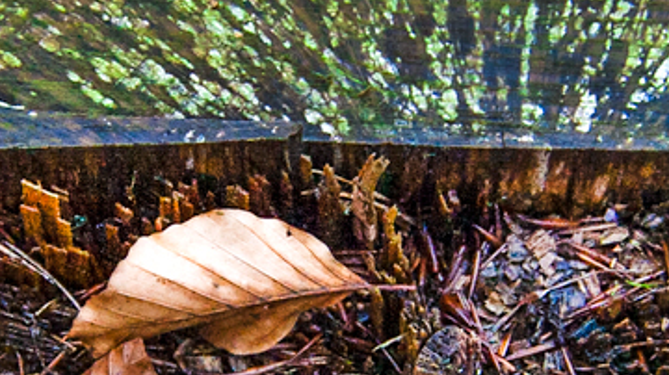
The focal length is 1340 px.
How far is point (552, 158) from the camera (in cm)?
37.4
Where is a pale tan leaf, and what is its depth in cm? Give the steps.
Position in the image: (214, 284)
Opposite edges: (80, 310), (341, 262)
Apparent span = √((341 - 80)² + (310 - 262)²) = 265 px
Actual span ≈ 7.2 cm
Depth = focal length × actual span / apparent span = 1340 × 7.2 / 265 = 36.4 cm
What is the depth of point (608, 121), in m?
0.374
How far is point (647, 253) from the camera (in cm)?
38.7
